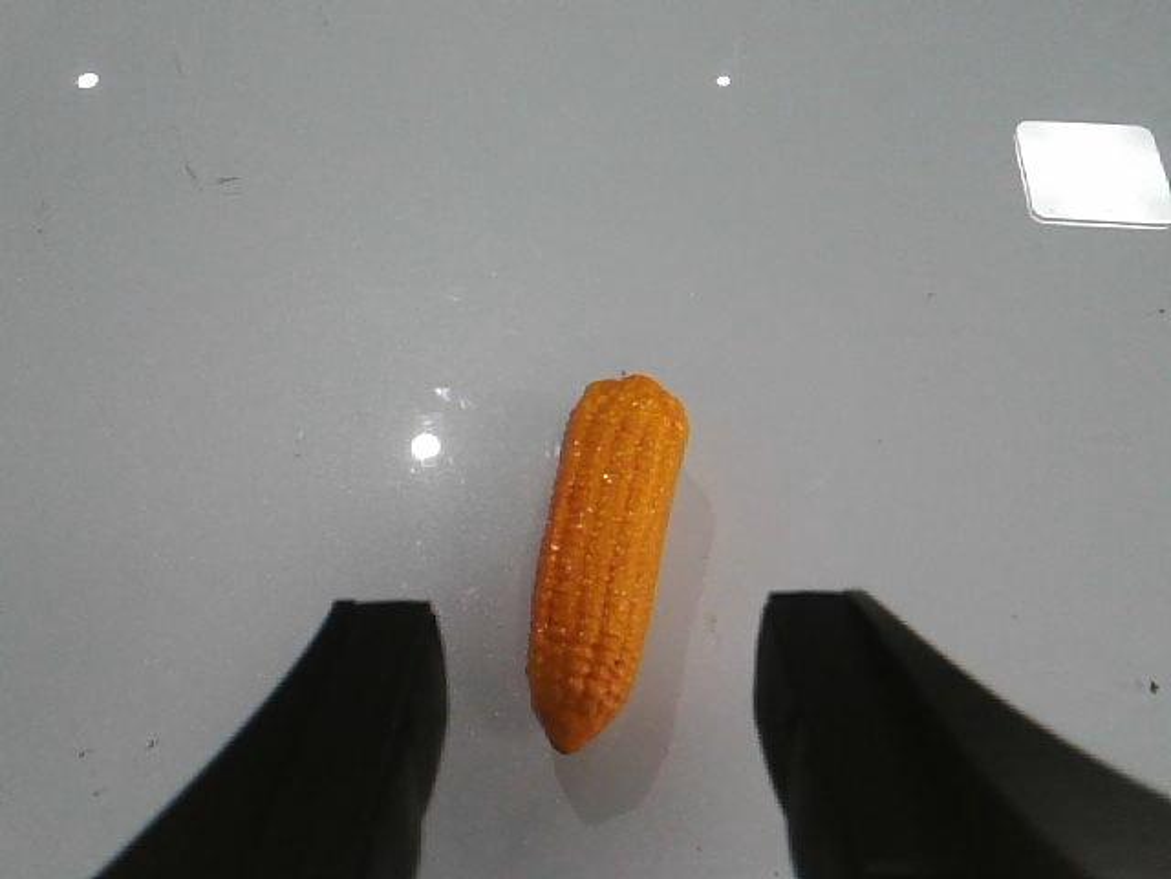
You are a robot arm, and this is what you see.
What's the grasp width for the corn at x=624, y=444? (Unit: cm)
The corn at x=624, y=444: about 4.0cm.
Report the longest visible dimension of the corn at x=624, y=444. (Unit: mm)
My estimate is 135mm.
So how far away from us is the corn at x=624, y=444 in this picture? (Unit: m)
Roughly 0.321m from the viewpoint.
